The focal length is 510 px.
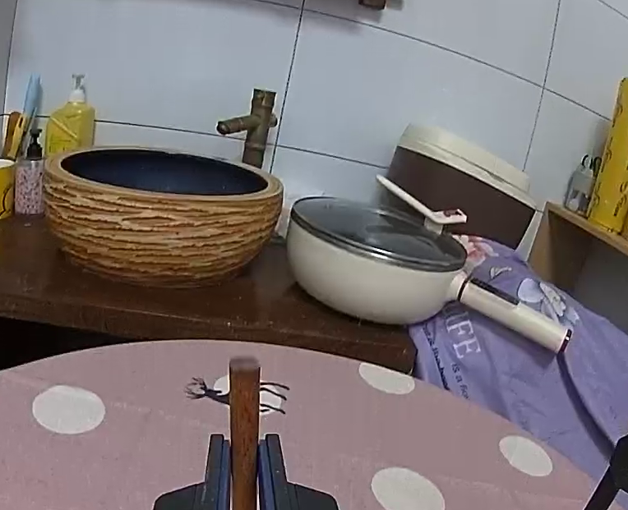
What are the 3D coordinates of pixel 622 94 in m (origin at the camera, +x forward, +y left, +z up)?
(0.979, -0.725, 0.391)

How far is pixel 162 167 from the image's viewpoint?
0.897m

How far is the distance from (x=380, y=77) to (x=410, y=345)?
0.599 metres

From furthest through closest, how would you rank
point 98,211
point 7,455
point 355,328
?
point 355,328, point 98,211, point 7,455

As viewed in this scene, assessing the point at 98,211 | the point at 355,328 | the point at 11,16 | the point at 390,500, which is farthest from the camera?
the point at 11,16

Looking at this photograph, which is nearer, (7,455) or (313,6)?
(7,455)

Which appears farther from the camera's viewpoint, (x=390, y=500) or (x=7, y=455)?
(x=390, y=500)

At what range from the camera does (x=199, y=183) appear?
2.978 feet

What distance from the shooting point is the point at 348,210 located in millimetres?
822

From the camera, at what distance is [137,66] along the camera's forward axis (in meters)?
0.938

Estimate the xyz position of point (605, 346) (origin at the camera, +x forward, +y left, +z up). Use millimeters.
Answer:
(729, -487, -133)

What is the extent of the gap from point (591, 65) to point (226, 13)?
35.18 inches

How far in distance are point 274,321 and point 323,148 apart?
50.6 cm

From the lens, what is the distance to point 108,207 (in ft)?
1.988

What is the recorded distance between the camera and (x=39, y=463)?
1.112ft

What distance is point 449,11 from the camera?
1.005 metres

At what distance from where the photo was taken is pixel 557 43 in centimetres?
106.5

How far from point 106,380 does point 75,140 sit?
0.617 metres

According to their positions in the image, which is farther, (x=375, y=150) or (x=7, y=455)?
(x=375, y=150)

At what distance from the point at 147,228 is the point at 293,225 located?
0.223 metres

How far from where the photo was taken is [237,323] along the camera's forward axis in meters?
0.652

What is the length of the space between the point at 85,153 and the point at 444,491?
0.757 m

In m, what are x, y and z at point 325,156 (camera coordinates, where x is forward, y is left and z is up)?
(1.074, -0.028, 0.211)
